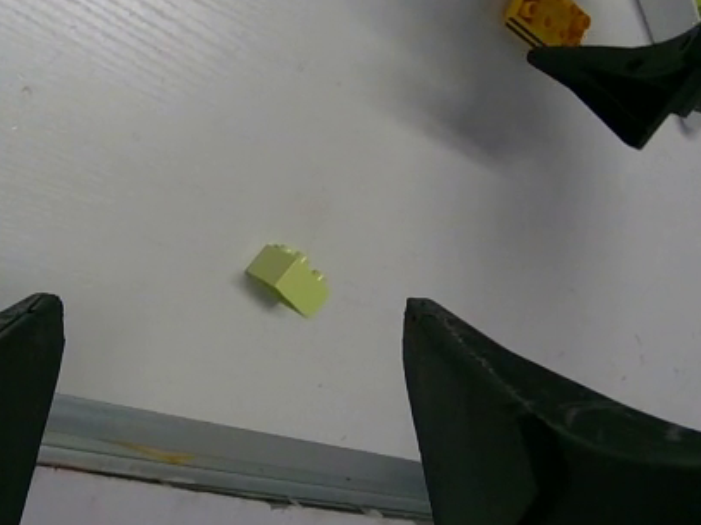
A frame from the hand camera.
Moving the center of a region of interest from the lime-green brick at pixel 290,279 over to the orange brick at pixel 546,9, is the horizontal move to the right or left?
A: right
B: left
A
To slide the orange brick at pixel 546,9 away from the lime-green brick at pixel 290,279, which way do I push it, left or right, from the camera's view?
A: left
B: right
B
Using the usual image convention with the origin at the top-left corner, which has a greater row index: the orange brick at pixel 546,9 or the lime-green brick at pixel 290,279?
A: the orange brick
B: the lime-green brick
B
